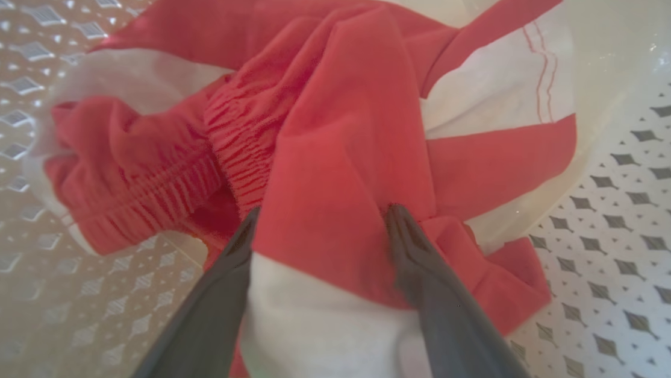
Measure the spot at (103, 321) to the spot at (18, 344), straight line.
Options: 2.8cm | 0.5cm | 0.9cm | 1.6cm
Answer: 2.8cm
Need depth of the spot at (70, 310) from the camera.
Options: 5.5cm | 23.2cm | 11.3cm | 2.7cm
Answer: 11.3cm
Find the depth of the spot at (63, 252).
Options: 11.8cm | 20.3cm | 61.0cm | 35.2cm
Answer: 11.8cm
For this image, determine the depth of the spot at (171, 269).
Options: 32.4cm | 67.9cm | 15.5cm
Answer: 15.5cm
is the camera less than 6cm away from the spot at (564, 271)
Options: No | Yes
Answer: No
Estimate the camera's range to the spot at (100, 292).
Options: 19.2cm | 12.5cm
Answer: 12.5cm
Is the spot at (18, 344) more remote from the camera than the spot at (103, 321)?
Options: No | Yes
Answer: No
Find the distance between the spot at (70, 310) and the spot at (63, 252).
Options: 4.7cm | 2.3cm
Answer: 2.3cm
